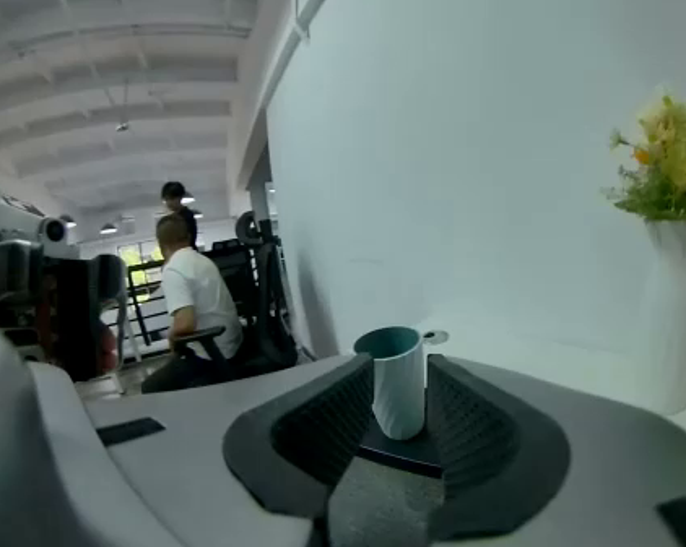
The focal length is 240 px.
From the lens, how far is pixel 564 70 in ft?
0.635

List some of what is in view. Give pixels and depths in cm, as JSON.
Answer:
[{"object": "cup", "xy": [397, 383], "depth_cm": 24.8}]

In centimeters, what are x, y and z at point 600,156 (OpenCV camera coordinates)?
(36.3, -15.5, 20.2)

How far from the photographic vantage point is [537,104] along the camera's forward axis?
0.257 meters

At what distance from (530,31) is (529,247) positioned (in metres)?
0.397

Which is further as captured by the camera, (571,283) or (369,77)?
(369,77)

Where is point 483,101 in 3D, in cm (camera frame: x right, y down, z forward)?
(25.7, -32.5, 34.0)

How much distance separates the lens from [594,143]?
8.02 inches

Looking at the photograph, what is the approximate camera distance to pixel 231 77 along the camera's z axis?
277.8 cm

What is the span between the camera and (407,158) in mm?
569

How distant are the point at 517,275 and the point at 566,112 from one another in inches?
11.97

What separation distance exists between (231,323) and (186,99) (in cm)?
391.5

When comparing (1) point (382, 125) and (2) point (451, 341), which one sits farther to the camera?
(1) point (382, 125)

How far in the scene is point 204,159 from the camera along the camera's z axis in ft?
16.165

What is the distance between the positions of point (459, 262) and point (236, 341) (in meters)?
1.368

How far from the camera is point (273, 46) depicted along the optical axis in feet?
4.153

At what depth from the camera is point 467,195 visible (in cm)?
44.5

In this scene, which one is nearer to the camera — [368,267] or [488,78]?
[488,78]
